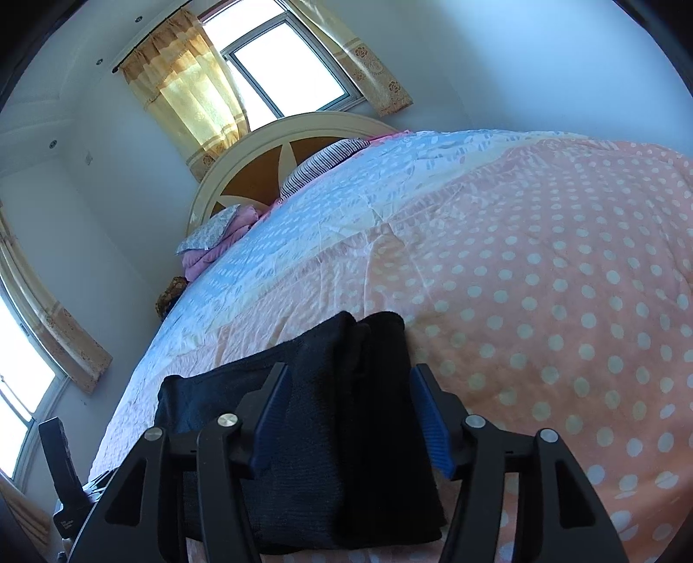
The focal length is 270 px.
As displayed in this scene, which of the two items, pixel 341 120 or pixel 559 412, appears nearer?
pixel 559 412

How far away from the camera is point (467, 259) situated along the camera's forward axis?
0.624 ft

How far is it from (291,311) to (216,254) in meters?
1.302

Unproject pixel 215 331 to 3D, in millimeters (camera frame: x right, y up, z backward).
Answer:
(-252, -63, -460)

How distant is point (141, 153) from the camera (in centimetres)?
142.6

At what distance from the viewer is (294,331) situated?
0.265 m

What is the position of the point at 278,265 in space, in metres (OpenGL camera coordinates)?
(-0.143, 0.067, -0.526)

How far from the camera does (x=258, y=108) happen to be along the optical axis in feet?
4.923

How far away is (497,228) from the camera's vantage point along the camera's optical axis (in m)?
0.197

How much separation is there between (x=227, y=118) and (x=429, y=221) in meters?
1.900

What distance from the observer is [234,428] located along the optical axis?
69 millimetres

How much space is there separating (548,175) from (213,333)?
58.6cm

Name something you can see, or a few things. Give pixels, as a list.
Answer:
- pants (346, 434)
- curtained window (282, 65)

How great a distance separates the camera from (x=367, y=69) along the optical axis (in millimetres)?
1268

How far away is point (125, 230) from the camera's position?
169.1 centimetres

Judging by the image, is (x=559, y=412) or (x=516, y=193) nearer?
(x=559, y=412)

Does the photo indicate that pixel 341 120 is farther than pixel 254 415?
Yes

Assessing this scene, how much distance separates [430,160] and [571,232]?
431 millimetres
